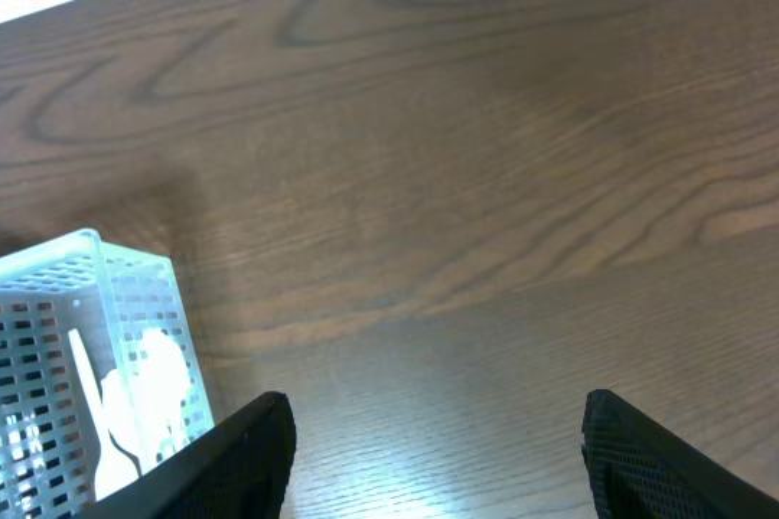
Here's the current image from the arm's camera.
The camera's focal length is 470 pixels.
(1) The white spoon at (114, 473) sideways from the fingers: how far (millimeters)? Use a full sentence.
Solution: The TCP must translate sideways to align with the white spoon at (114, 473), by 253 mm to the left.
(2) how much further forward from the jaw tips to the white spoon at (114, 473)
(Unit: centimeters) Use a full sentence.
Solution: The axial distance from the jaws to the white spoon at (114, 473) is 19.2 cm.
